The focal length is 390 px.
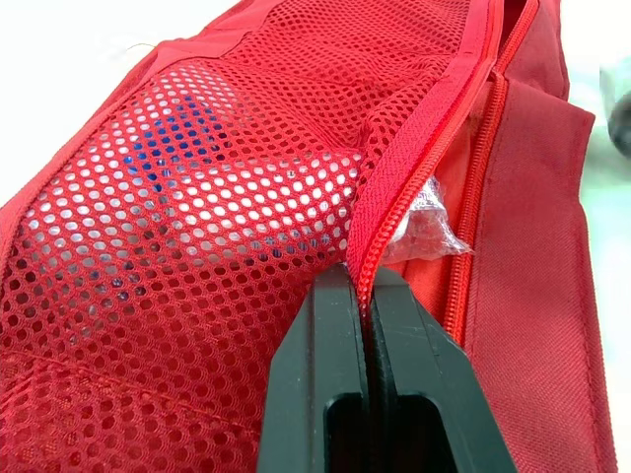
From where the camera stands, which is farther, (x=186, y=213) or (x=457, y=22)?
(x=457, y=22)

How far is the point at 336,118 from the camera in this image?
0.131 metres

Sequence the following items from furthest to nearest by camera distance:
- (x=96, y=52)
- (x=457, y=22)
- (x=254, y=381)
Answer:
(x=96, y=52)
(x=457, y=22)
(x=254, y=381)

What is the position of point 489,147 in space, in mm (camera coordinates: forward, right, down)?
(137, 61, -33)

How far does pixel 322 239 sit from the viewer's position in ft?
0.350

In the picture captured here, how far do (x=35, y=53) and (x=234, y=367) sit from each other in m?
0.223

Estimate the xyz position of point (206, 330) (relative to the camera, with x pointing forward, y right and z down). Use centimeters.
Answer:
(9.1, -2.7, 2.2)

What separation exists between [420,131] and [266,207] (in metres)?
0.048

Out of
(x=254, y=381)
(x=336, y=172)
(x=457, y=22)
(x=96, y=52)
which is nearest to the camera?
(x=254, y=381)

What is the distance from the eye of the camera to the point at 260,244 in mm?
103

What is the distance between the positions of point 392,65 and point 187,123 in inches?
3.13

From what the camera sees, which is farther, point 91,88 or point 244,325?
point 91,88

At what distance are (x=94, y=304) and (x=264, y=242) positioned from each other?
0.145 ft

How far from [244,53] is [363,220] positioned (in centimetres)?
10.1

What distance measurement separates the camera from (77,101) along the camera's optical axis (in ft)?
0.575

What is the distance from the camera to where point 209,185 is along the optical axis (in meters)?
0.110

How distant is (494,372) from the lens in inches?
4.03

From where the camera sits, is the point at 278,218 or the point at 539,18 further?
the point at 539,18

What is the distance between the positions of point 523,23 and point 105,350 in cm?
20.4

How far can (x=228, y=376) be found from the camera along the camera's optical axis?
8.6 cm

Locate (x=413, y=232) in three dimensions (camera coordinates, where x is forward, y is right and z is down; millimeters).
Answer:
(117, 28, -2)

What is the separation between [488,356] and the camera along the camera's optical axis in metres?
0.105

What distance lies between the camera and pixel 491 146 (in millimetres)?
137
